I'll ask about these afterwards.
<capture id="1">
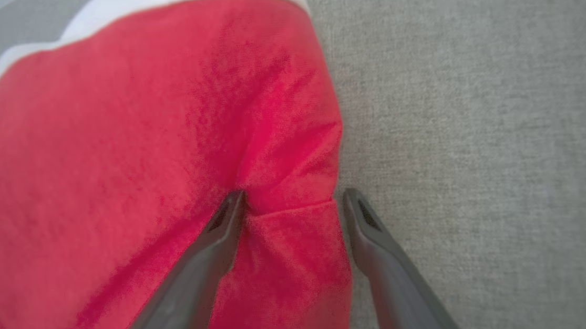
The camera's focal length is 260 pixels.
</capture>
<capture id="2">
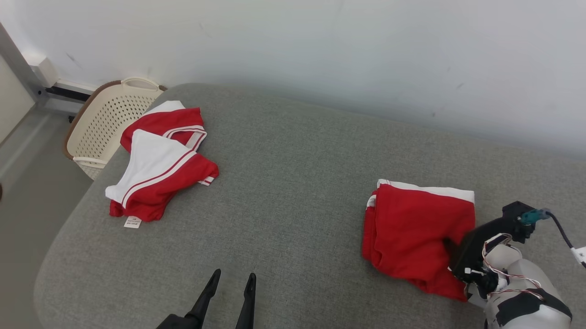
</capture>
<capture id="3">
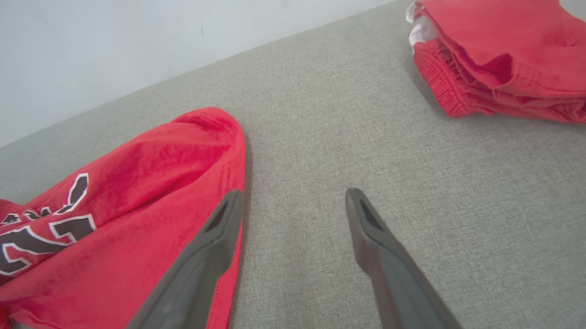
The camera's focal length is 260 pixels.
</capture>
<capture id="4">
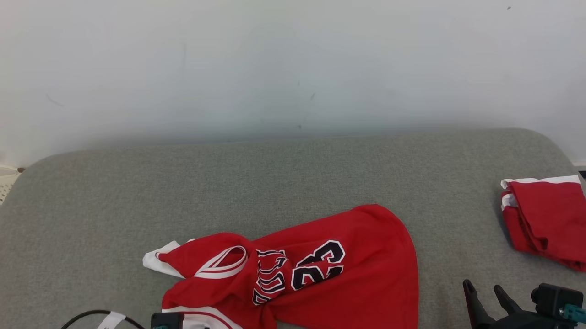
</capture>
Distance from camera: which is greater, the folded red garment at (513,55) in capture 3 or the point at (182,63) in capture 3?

point at (182,63) in capture 3

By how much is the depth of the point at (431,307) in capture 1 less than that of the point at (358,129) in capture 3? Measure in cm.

17.4

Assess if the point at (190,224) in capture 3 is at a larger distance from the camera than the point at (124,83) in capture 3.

no

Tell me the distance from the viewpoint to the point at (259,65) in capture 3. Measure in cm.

36.2

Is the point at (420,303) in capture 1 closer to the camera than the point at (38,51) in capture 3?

yes

